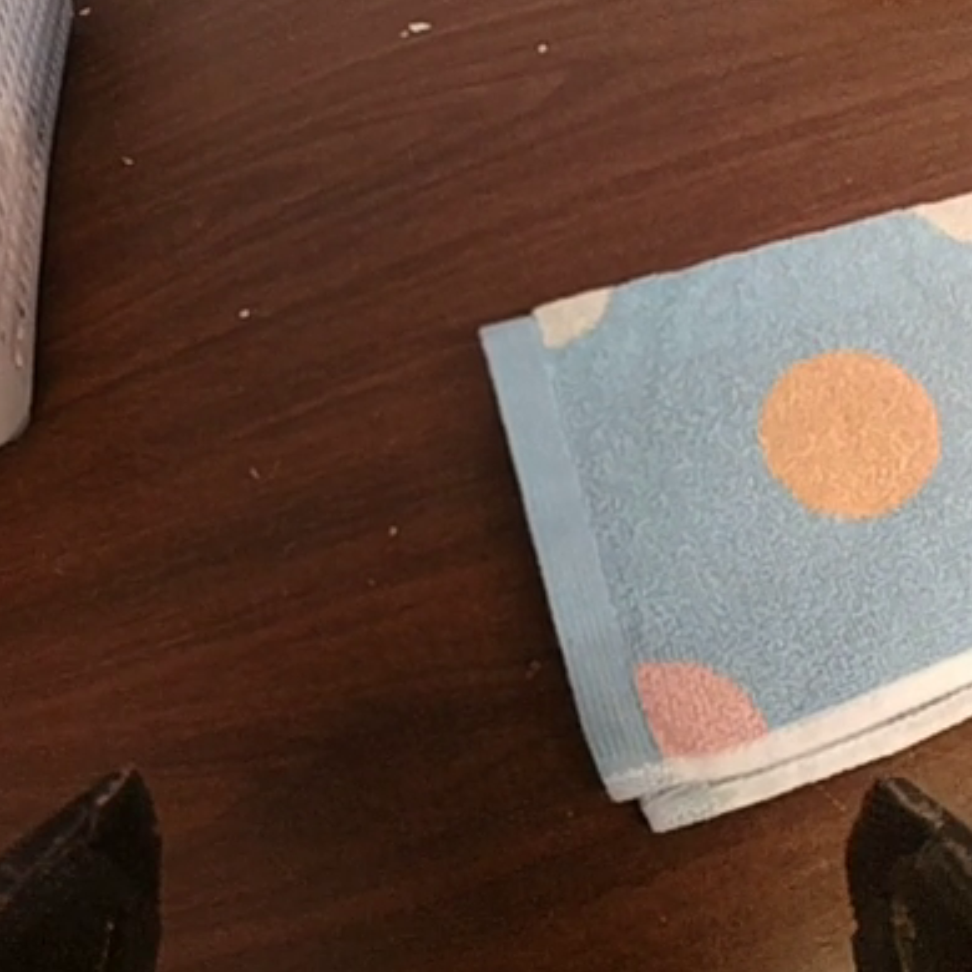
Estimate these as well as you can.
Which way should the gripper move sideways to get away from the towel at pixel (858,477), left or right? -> left
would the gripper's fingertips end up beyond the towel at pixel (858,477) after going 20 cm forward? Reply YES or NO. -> YES.
